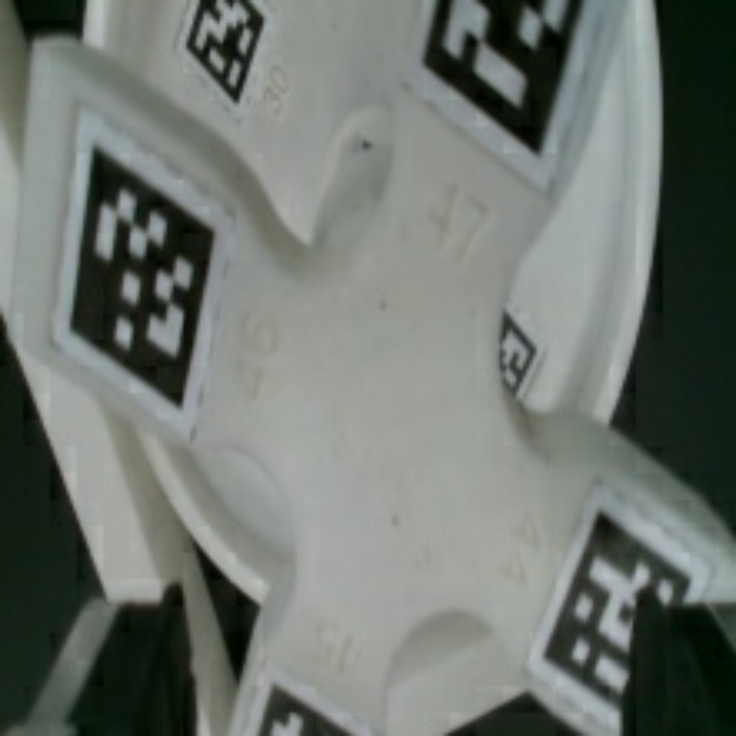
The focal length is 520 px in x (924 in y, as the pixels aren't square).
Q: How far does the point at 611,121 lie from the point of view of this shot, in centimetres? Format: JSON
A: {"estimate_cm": 19.4}
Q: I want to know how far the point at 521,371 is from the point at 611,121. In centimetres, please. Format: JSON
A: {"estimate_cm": 6.3}
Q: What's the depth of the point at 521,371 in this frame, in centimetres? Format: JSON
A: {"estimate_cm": 21.6}
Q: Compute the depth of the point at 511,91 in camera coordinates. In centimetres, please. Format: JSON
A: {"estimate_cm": 7.9}
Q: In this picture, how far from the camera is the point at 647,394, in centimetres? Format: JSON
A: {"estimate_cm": 22.3}
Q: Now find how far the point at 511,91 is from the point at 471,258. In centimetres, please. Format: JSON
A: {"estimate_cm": 1.5}
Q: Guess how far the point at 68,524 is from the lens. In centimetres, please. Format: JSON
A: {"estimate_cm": 22.5}
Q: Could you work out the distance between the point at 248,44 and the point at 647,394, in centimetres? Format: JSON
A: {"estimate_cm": 18.0}
